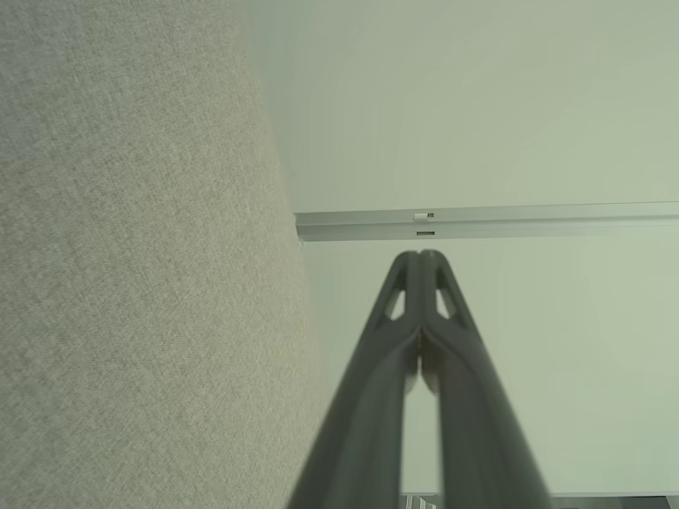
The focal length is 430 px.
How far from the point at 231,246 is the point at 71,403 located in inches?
5.53

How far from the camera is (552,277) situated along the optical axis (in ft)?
2.20

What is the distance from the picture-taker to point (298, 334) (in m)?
0.41

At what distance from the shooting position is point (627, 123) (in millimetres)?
507

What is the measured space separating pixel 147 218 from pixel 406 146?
443mm

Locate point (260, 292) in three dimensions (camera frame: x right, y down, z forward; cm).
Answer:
(-5.8, 2.9, 34.0)

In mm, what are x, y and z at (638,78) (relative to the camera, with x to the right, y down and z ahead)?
(369, -218, 474)

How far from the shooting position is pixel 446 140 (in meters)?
0.58

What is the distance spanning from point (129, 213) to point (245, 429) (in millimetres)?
174

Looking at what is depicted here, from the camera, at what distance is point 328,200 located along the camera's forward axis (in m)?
0.68

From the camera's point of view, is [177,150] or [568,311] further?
[568,311]

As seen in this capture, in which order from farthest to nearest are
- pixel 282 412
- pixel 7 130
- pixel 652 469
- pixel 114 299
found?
pixel 652 469
pixel 282 412
pixel 114 299
pixel 7 130

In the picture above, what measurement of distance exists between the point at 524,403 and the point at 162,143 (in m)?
0.86

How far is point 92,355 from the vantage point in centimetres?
18.7

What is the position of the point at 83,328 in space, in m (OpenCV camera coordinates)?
(-0.099, 0.029, 0.183)

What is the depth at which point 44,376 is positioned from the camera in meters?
0.17

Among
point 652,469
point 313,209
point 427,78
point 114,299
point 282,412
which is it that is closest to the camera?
point 114,299

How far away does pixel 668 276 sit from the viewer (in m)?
0.62

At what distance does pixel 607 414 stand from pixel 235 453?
2.749 feet

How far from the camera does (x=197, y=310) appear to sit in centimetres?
25.9

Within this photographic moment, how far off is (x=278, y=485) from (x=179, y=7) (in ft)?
1.14

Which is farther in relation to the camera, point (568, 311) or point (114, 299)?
point (568, 311)

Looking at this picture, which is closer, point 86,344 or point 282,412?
point 86,344
